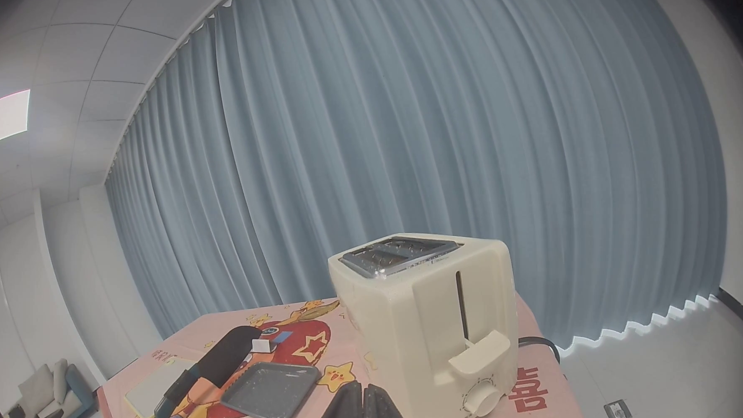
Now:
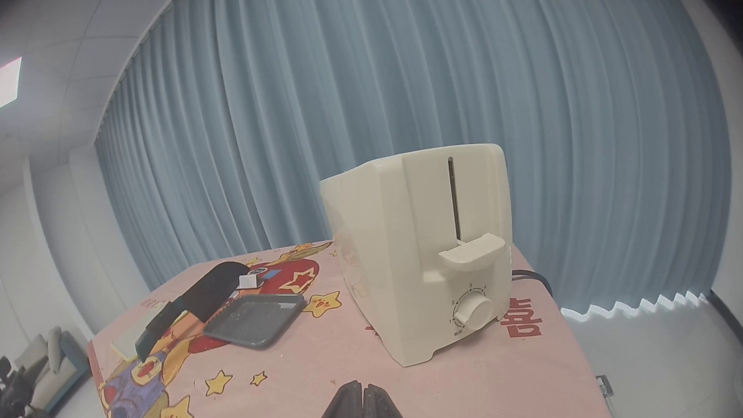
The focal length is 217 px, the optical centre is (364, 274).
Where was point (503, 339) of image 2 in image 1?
[511, 415]
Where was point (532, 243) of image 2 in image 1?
[538, 277]
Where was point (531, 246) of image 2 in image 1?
[537, 282]
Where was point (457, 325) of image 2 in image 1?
[467, 412]
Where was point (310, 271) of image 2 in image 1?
[322, 336]
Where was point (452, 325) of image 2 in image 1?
[462, 412]
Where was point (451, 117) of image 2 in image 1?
[448, 163]
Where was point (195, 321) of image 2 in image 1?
[210, 386]
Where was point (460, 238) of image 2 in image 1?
[468, 338]
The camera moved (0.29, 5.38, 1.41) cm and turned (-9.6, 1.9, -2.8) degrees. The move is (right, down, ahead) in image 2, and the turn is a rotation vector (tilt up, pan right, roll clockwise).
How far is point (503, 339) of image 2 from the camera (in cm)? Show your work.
In image 1: (511, 415)
Lens distortion: too large to triangulate
Depth ≈ 17.6 cm
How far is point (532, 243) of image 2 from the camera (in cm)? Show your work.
In image 1: (538, 277)
Lens distortion: too large to triangulate
Depth ≈ 87.0 cm
